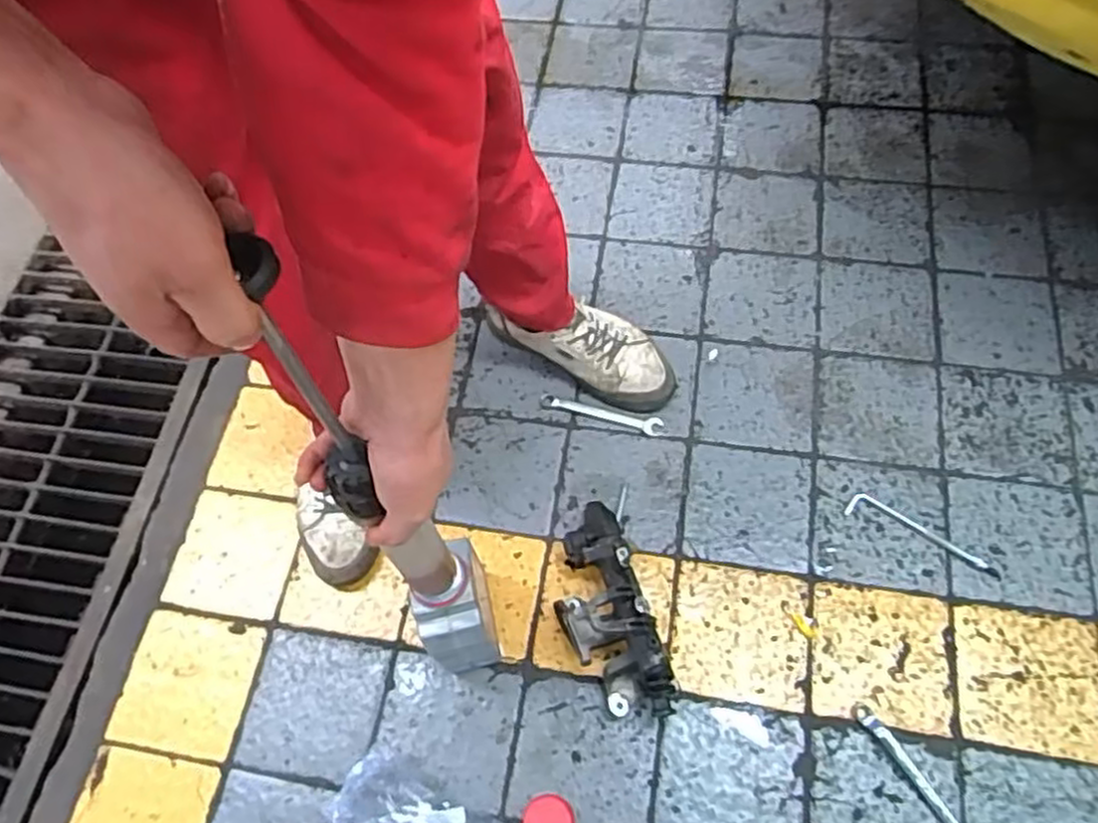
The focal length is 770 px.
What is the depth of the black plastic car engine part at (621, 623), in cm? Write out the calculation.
Opposite edges: (589, 501), (665, 716)
Physical span parallel to the image plane ≈ 25.0 cm
Apparent span = √((665 − 589)² + (716 − 501)²) = 228 px
Distance = focal length × physical span / apparent span = 770 × 25.0 / 228 = 84.4 cm
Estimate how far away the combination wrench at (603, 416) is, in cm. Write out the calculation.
Opposite edges: (540, 404), (665, 429)
Physical span parallel to the image plane ≈ 16.5 cm
Apparent span = √((665 − 540)² + (429 − 404)²) = 127 px
Distance = focal length × physical span / apparent span = 770 × 16.5 / 127 = 100.0 cm
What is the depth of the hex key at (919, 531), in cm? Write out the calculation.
Opposite edges: (845, 506), (998, 570)
Physical span parallel to the image plane ≈ 19.7 cm
Apparent span = √((998 − 845)² + (570 − 506)²) = 166 px
Distance = focal length × physical span / apparent span = 770 × 19.7 / 166 = 91.4 cm
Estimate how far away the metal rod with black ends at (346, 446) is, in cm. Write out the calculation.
Opposite edges: (245, 232), (369, 521)
Physical span parallel to the image plane ≈ 18.4 cm
Apparent span = √((369 − 245)² + (521 − 232)²) = 314 px
Distance = focal length × physical span / apparent span = 770 × 18.4 / 314 = 45.1 cm
